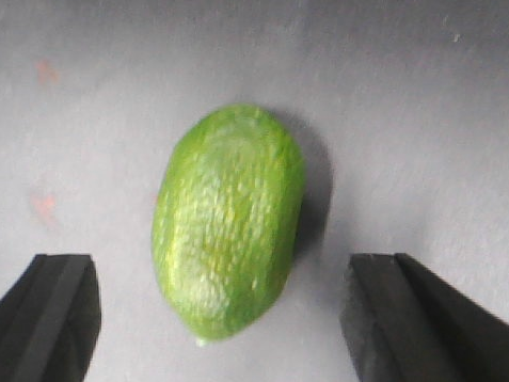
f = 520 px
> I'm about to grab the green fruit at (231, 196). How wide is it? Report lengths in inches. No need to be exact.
Around 2 in.
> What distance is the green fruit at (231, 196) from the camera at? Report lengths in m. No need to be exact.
Around 0.17 m.
